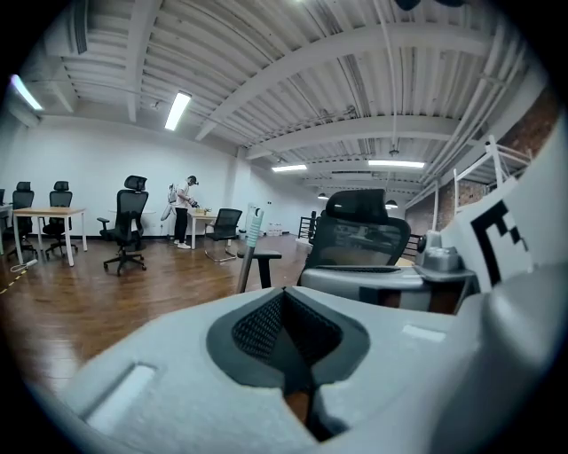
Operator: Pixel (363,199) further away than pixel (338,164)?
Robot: No.
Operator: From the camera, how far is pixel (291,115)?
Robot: 2.23m.
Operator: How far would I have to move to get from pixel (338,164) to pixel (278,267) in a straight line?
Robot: 3.69m.
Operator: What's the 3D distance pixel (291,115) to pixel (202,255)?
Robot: 3.24m.
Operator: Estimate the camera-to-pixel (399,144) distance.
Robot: 2.18m.
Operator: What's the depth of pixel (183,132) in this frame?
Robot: 2.48m.
